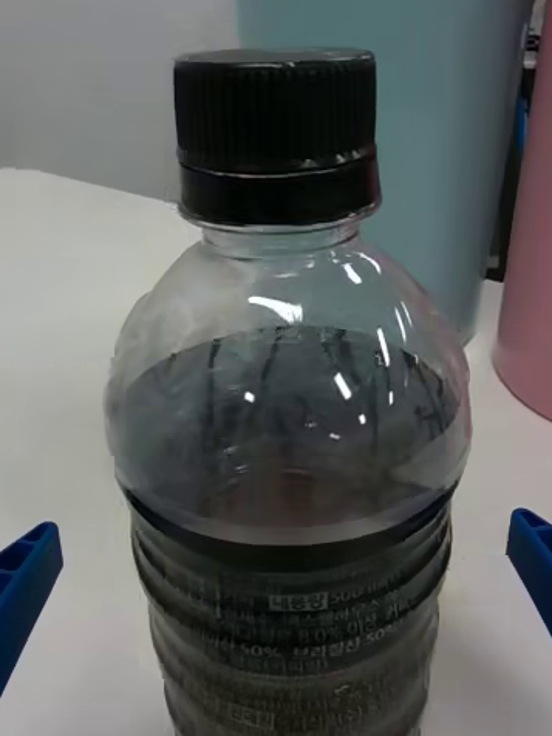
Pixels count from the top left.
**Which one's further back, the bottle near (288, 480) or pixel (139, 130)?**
Of the two, the bottle near (288, 480) and pixel (139, 130), the farther is pixel (139, 130).

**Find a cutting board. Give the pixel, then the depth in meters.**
I can't tell, because I don't see any cutting board.

